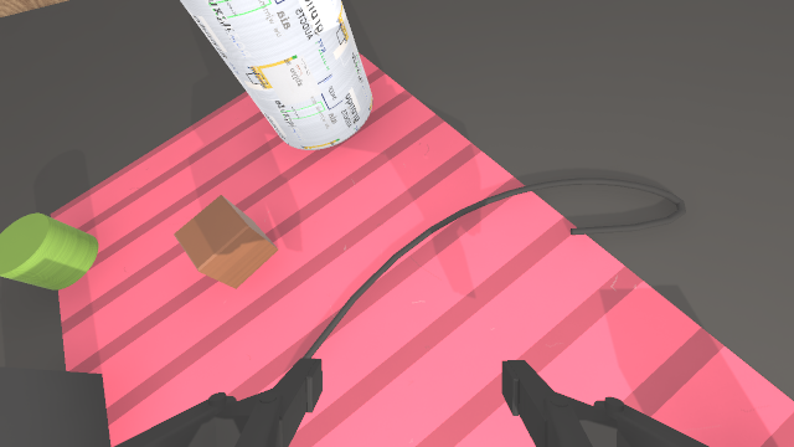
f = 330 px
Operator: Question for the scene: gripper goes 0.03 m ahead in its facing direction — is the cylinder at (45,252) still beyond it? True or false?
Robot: true
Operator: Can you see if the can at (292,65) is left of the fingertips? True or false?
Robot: true
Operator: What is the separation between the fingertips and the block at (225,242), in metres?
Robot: 0.112 m
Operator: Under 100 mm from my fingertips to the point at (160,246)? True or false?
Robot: false
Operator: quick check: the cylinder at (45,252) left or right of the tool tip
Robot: left
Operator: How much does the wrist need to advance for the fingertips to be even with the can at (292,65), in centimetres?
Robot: 5.0 cm
